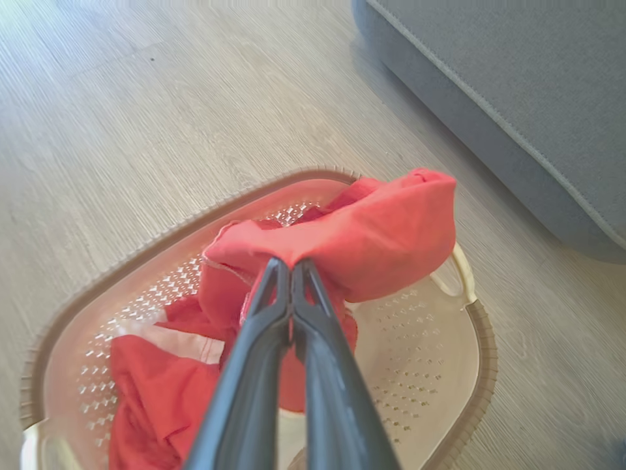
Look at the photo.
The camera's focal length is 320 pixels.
What's the depth to the wooden floor near (49,130)?
A: 393 mm
B: 743 mm
Answer:
A: 393 mm
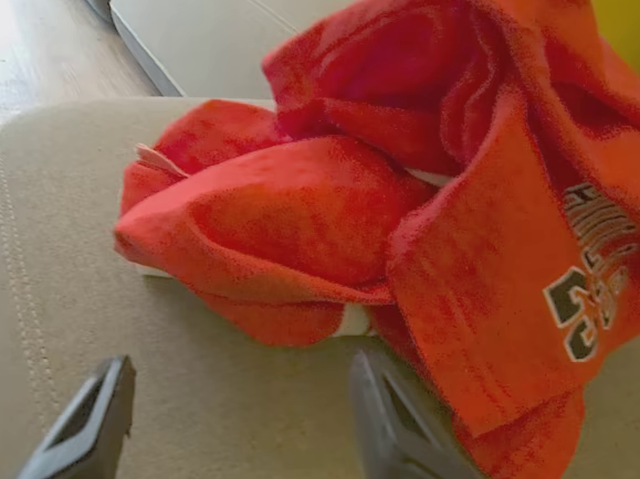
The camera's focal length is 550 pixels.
What's the depth to the spot at (21,288)?
A: 340 mm
B: 242 mm
Answer:
B: 242 mm
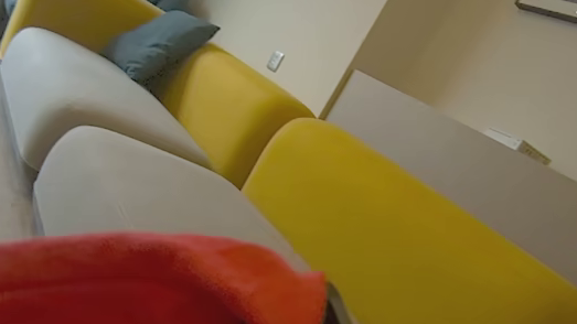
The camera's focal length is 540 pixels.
What's the depth to the spot at (358,28)?
A: 988 mm
B: 2195 mm
C: 663 mm
D: 1473 mm
Answer:
B: 2195 mm
